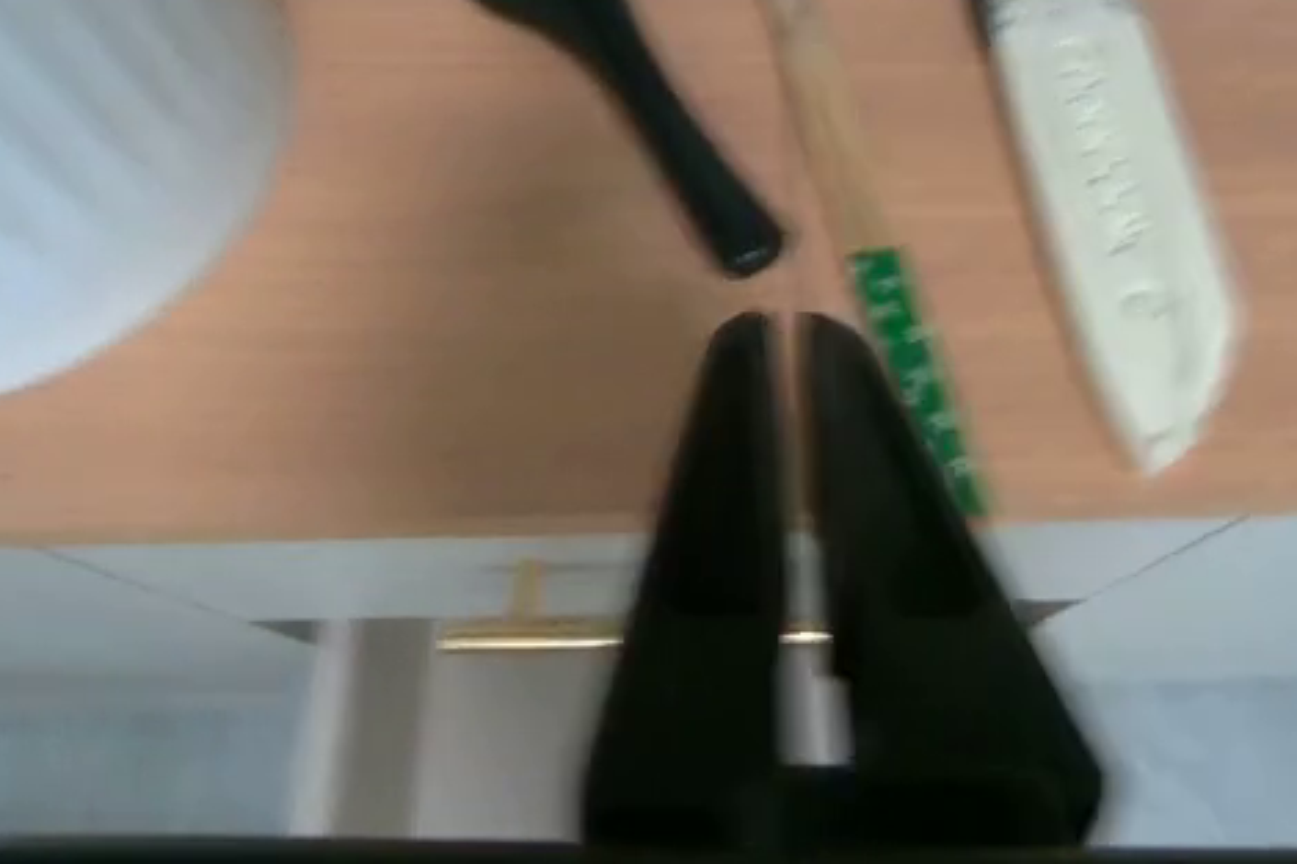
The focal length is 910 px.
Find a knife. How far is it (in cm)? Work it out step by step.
Position in the image: (1119, 200)
Endpoints: (1029, 191), (1184, 139)
Span in pixels = √((1184 - 1029)² + (191 - 139)²) = 163 px
Actual span ≈ 4.7 cm
Distance = focal length × actual span / span in pixels = 910 × 4.7 / 163 = 26.2 cm
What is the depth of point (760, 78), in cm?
29.6
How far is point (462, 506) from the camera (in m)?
0.23
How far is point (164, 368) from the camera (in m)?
0.24
